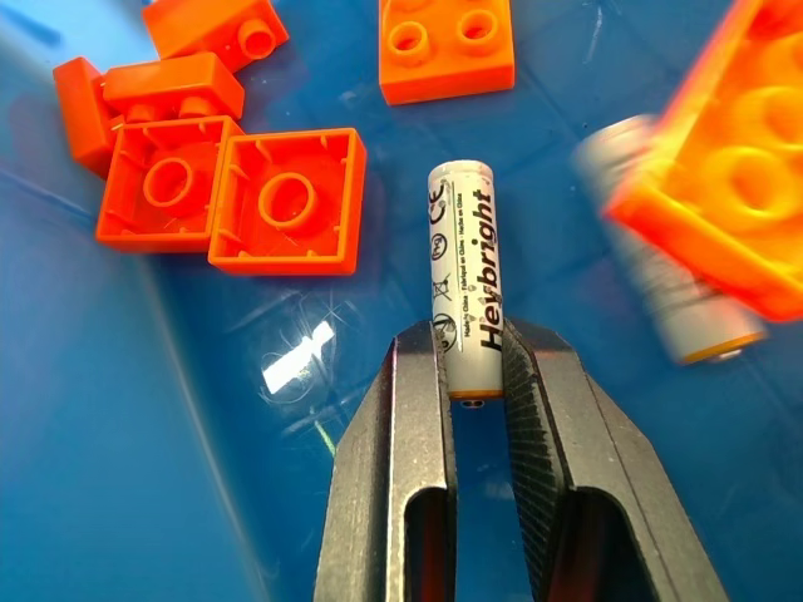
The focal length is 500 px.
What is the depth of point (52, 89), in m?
0.131
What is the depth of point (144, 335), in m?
0.120
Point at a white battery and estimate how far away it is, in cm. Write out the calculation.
Location: (464, 269)
Edge pixels: (431, 281), (499, 278)
Size in pixels = sqrt((499 - 431)^2 + (281 - 278)^2) = 68 px
True size: about 1.4 cm
Depth = focal length * true size / size in pixels = 500 * 1.4 / 68 = 10.3 cm
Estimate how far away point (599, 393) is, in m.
0.072
